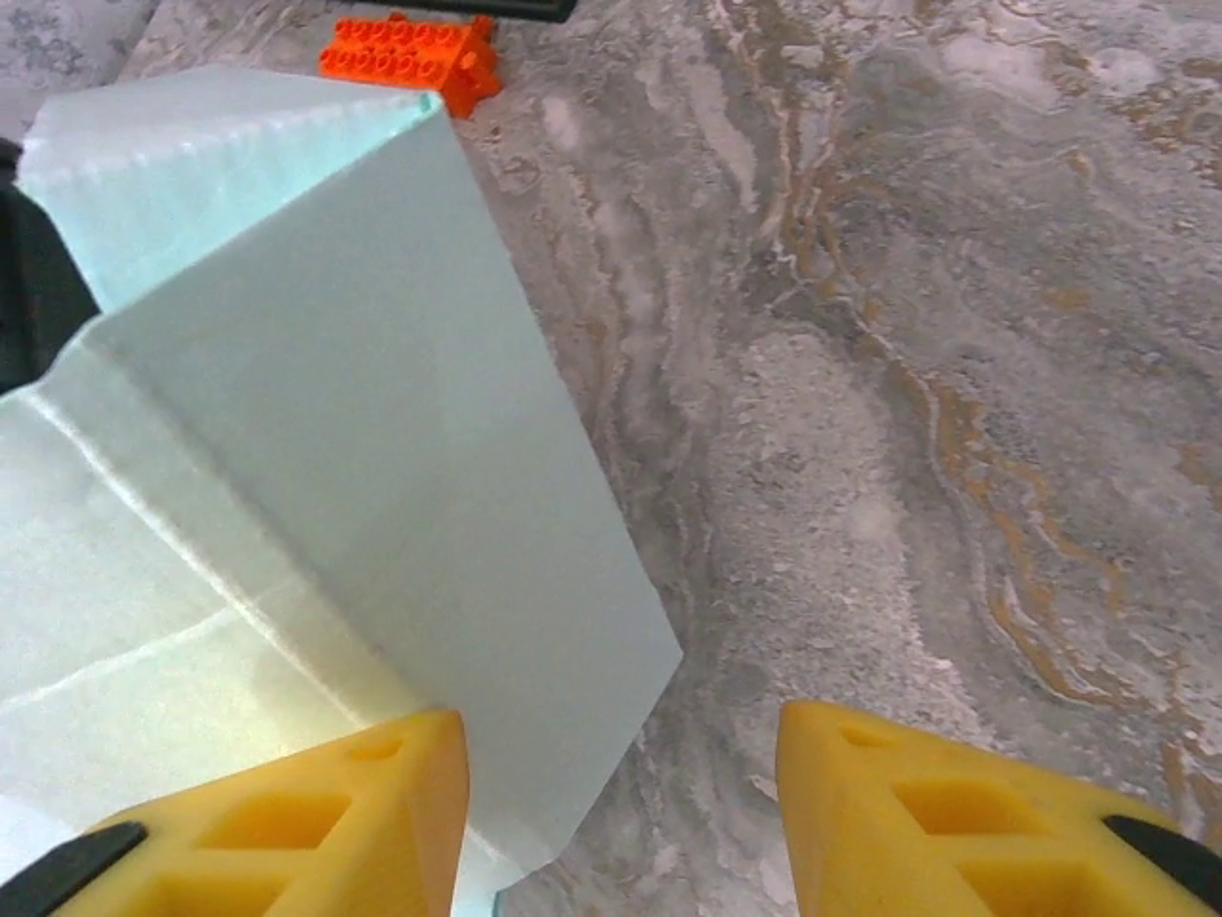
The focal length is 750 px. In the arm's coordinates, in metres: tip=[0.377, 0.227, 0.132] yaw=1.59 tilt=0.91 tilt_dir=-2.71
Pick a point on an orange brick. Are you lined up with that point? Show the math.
Orange brick: at (405, 50)
Spot straight below the gripper: (832, 739)
Offset right in the picture ≈ -0.143 m
Offset up in the picture ≈ 0.288 m
Picture right, in the arm's axes = (cos(yaw), sin(yaw)) = (cos(1.59), sin(1.59)) = (-0.019, 1.000)
Picture up, in the arm's axes = (-sin(yaw), cos(yaw)) = (-1.000, -0.019)
Move = offset right * picture right + offset up * picture up = -0.143 * (-0.019, 1.000) + 0.288 * (-1.000, -0.019) = (-0.285, -0.148) m
Goal = tip + move = (0.377, 0.227) + (-0.285, -0.148) = (0.092, 0.079) m
Distance to move = sqrt((-0.285)^2 + (-0.148)^2) = 0.321 m
Lined up (within 0.02 m)? 0.321 >= 0.02, so no
